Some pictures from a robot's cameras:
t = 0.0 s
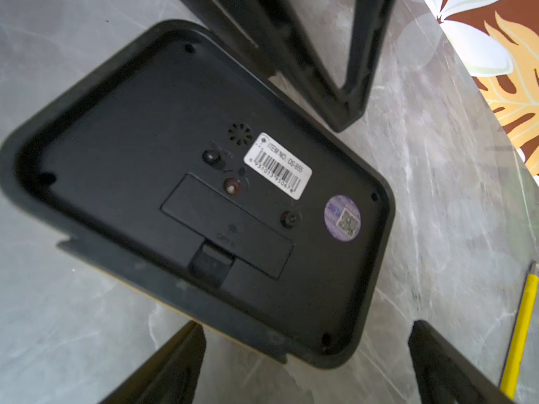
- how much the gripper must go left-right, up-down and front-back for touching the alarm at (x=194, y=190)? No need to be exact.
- Left: 5cm, up: 4cm, forward: 3cm
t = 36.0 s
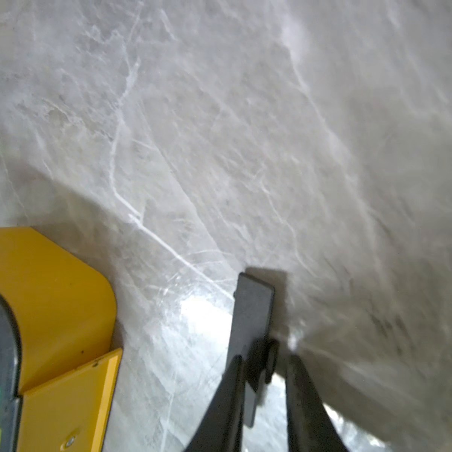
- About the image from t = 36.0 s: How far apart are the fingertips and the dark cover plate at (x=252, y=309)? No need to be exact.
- 2cm
